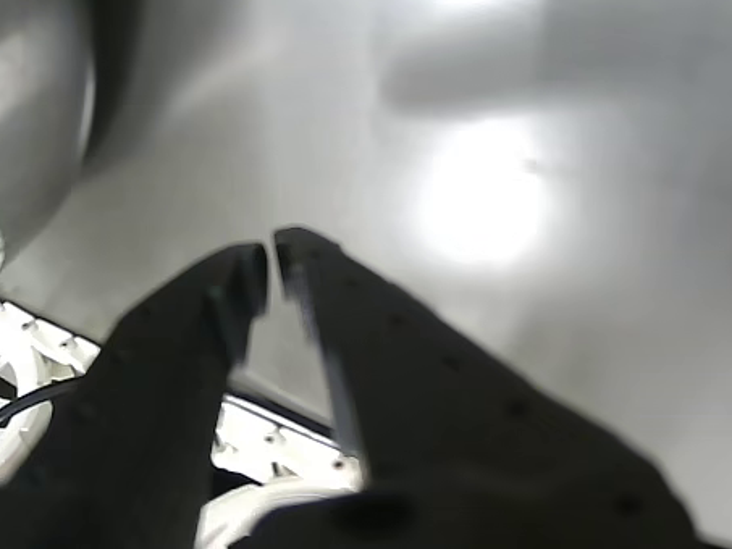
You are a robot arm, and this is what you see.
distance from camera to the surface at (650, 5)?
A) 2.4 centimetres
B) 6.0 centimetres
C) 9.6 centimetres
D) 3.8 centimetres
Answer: C) 9.6 centimetres
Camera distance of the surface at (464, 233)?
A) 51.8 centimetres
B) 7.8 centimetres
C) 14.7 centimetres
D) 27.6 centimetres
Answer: C) 14.7 centimetres
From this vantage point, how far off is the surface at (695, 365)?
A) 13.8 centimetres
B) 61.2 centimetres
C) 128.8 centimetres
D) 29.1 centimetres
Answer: A) 13.8 centimetres
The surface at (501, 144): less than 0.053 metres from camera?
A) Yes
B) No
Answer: B) No
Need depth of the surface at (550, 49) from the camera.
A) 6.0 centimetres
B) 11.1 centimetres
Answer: B) 11.1 centimetres
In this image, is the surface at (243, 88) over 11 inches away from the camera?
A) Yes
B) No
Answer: B) No
